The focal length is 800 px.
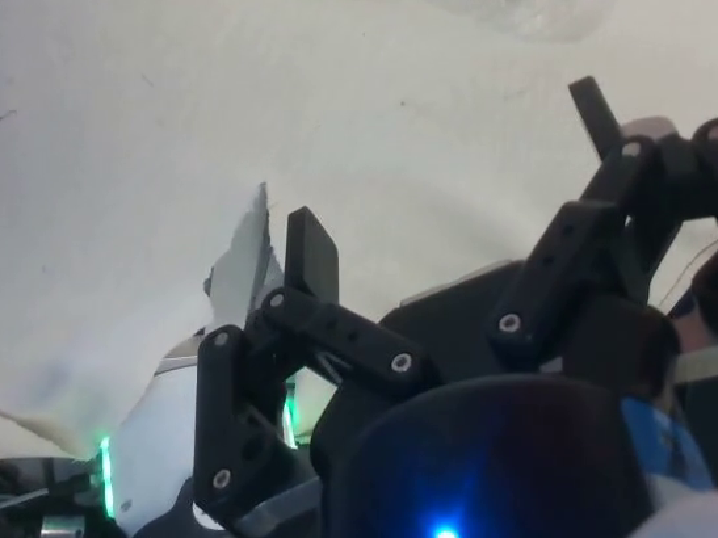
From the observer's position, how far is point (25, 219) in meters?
0.490

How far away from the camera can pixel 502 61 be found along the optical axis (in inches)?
19.17

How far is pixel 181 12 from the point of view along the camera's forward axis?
1.341ft

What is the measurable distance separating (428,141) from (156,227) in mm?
187

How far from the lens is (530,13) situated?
0.465 metres

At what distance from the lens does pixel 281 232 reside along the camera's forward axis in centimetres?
54.0

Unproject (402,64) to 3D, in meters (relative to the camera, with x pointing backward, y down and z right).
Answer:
(-0.470, -0.120, 0.025)

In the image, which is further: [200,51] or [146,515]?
[146,515]

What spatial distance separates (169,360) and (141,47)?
27.1cm

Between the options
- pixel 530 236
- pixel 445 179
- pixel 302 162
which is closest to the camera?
pixel 302 162

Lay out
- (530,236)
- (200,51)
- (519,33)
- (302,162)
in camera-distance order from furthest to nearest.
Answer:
(530,236) → (302,162) → (519,33) → (200,51)

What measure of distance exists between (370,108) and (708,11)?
0.215 m

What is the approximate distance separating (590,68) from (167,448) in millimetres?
401

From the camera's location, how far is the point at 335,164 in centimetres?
51.9

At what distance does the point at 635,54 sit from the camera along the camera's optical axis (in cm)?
51.0

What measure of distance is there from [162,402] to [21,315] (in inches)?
4.84

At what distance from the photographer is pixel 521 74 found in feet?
1.638

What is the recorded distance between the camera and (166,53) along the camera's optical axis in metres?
0.425

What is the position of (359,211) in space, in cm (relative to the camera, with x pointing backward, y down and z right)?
(-56.1, -4.0, 0.0)

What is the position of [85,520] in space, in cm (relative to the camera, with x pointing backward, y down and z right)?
(-75.9, 23.9, -25.9)

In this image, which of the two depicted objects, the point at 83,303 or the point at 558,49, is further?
the point at 83,303

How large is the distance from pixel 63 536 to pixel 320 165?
468mm
